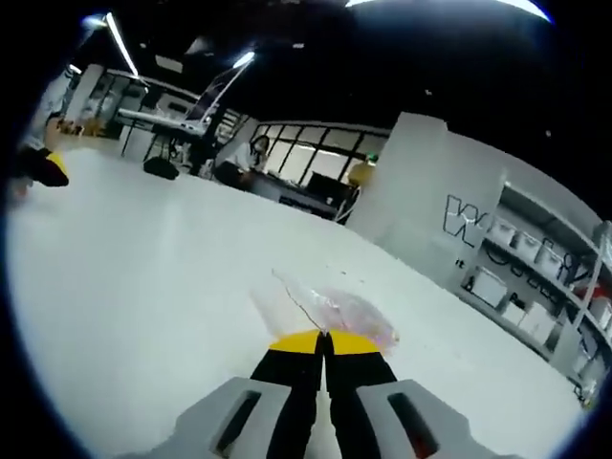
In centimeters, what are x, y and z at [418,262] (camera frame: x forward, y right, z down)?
(101.4, 55.5, 12.8)

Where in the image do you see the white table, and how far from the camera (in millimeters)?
(143, 258), 123 millimeters

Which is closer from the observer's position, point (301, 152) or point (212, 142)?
point (212, 142)

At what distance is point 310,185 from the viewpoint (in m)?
3.86

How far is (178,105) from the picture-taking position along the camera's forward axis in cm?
345.1

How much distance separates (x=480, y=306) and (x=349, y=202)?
2003 millimetres

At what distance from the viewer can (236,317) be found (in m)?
0.13

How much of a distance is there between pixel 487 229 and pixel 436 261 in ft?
3.14

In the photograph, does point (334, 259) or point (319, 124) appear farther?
point (319, 124)

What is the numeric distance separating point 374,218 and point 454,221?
108.6cm

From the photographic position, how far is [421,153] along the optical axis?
231.8cm

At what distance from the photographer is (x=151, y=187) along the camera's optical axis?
264 mm

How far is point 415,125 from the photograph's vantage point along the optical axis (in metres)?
2.35

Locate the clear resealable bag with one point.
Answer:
[325,309]

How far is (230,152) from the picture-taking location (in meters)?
2.35

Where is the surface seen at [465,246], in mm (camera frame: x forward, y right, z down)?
(1937, 1748, 83)

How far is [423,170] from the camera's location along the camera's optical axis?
2307 mm

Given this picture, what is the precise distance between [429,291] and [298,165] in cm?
443.3

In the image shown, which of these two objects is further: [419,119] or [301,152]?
[301,152]
